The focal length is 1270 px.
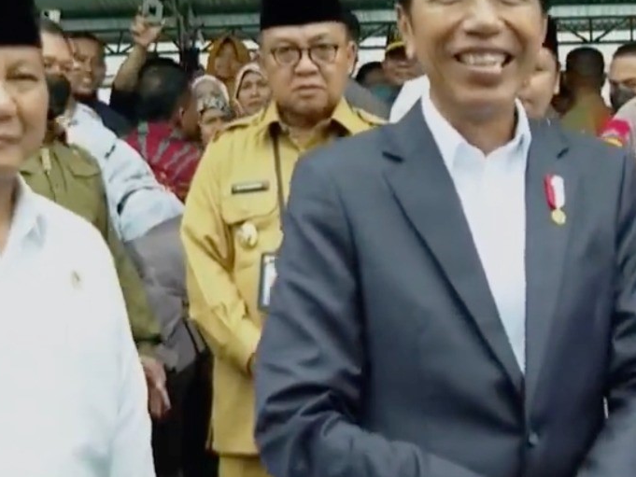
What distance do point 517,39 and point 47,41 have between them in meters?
2.43

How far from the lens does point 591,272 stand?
1.69 m

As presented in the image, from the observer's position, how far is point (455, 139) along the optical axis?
1.76 m

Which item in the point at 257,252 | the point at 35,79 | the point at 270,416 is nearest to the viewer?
the point at 270,416

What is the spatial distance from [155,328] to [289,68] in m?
0.74

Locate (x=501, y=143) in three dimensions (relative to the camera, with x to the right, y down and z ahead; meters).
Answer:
(0.26, -0.14, 1.79)

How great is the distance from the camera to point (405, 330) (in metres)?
1.64

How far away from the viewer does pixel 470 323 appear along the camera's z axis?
163 centimetres

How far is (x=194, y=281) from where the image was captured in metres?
3.07

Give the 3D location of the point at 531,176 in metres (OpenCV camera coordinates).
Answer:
(0.30, -0.09, 1.74)

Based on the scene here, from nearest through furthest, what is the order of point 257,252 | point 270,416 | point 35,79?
1. point 270,416
2. point 35,79
3. point 257,252

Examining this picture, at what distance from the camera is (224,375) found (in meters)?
3.02

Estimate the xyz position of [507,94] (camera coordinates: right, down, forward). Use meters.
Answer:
(0.26, -0.20, 1.72)

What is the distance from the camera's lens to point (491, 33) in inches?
66.5

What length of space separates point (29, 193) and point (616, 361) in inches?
35.7

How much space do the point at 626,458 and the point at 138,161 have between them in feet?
8.06

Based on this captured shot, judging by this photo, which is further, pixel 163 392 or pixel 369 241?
pixel 163 392

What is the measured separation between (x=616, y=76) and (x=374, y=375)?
11.5ft

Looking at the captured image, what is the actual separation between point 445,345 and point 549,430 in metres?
0.18

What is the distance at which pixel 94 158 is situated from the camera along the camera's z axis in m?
3.43

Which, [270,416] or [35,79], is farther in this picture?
[35,79]

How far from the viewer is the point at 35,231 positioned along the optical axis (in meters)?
1.93
